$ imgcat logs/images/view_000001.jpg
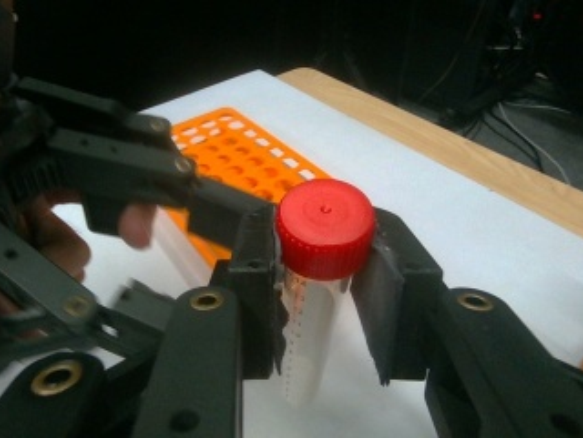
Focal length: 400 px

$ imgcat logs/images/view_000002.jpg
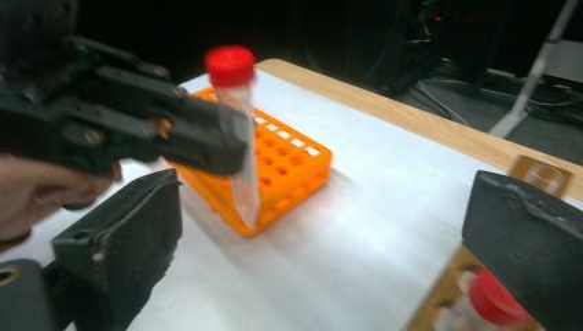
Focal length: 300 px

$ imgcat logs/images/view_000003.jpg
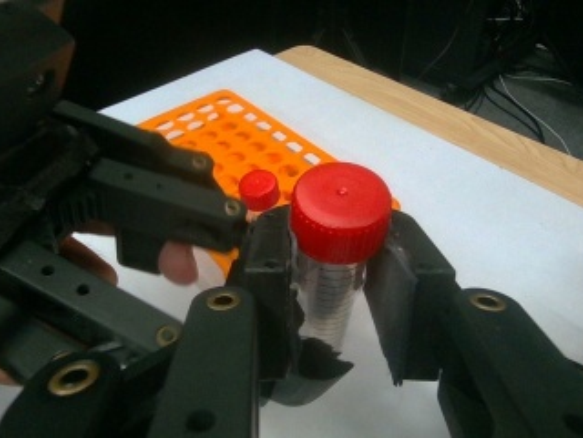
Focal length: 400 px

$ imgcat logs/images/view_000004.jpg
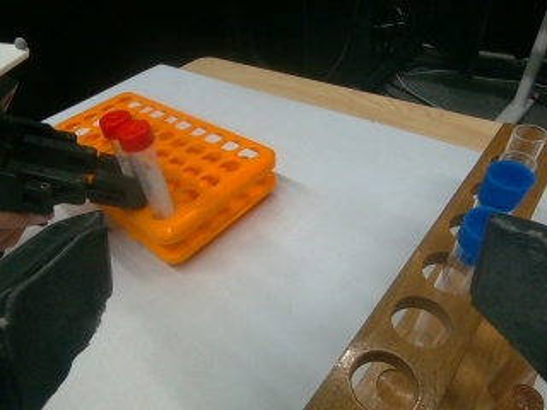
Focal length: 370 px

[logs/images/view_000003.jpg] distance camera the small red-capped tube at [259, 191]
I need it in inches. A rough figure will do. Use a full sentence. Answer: The distance between the lens and the small red-capped tube at [259, 191] is 8 inches.
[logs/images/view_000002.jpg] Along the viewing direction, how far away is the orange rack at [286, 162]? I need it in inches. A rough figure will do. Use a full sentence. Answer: The camera's distance to the orange rack at [286, 162] comes out to 12 inches.
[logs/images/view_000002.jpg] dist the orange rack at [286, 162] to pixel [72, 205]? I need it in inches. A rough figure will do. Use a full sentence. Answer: Between the orange rack at [286, 162] and pixel [72, 205], the distance is 7 inches.
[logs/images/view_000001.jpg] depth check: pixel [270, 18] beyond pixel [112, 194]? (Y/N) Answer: Y.
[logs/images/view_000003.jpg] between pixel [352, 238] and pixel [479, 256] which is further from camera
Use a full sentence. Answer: Ranking pixel [352, 238] and pixel [479, 256] by depth, the farther comes out as pixel [479, 256].
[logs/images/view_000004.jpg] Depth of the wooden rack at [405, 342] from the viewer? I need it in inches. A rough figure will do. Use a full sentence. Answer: The wooden rack at [405, 342] lies at roughly 6 inches from the camera.
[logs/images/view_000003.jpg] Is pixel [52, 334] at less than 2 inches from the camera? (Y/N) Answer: N.
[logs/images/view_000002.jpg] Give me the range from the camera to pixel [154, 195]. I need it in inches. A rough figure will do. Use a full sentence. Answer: From the lens, pixel [154, 195] is about 3 inches away.
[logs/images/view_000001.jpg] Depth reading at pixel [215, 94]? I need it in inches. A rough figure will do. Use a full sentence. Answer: The distance between the lens and pixel [215, 94] is 22 inches.
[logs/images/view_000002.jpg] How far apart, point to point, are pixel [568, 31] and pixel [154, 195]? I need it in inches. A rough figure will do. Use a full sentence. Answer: The segment joining pixel [568, 31] and pixel [154, 195] has a length of 70 inches.
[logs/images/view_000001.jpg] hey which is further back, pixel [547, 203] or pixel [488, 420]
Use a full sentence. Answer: Looking at pixel [547, 203] and pixel [488, 420], the one further back is pixel [547, 203].
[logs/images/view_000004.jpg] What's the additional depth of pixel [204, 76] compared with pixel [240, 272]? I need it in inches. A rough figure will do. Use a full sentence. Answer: The depth of pixel [204, 76] minus the depth of pixel [240, 272] comes out to 11 inches.
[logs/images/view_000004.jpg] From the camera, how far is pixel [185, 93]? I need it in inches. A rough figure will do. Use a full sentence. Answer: The distance from the camera to pixel [185, 93] is 21 inches.
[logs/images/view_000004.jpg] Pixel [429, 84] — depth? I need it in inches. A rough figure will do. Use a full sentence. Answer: Pixel [429, 84] lies at roughly 71 inches from the camera.
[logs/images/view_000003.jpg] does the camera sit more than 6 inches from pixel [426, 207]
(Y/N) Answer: Y.
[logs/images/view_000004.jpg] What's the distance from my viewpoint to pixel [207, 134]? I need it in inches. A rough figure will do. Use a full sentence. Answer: Pixel [207, 134] appears at a camera distance of 14 inches.
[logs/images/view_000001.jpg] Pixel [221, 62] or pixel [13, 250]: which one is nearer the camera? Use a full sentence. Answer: Between pixel [221, 62] and pixel [13, 250], the lens is nearest to pixel [13, 250].
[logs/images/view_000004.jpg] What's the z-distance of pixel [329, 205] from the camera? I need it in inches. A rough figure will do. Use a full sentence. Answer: The distance from the camera to pixel [329, 205] is 13 inches.
